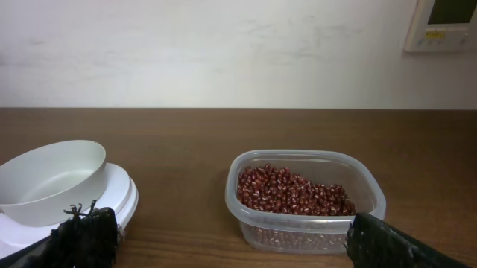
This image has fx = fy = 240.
Q1. How far forward is the bowl @ (48, 179), measured from the fingertips along where the gripper points (centimetres)?
A1. approximately 19.3 centimetres

Q2. Which way, and how far, should the hand shift sideways to be centered on the bowl @ (48, 179) (centimetres)?
A2. left 25.3 centimetres

Q3. Robot self-check: advance 40 centimetres in gripper direction; still short of the beans @ (294, 190)? (yes/no)
A3. no

